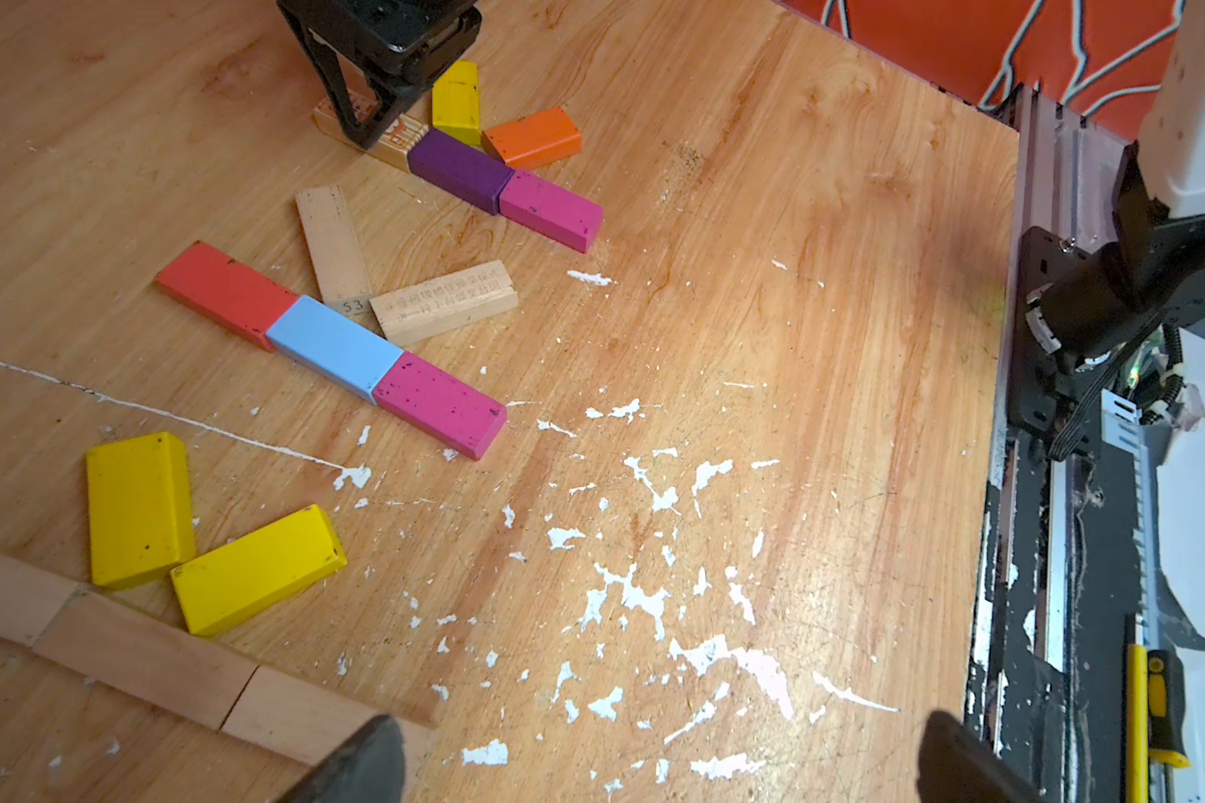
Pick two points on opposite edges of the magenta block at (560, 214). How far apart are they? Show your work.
Real size ≈ 6.4 cm
Endpoints: (503, 188), (597, 232)
Size in the image = √((597 - 503)² + (232 - 188)²) = 104 px
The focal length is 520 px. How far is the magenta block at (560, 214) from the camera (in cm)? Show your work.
Distance = focal length × real size / size in the image = 520 × 6.4 / 104 = 32.0 cm
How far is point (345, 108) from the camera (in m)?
0.308
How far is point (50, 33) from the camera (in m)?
0.312
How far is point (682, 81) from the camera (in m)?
0.428
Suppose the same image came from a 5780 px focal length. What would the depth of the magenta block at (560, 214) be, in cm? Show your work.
Distance = focal length × real size / size in the image = 5780 × 6.4 / 104 = 355.7 cm
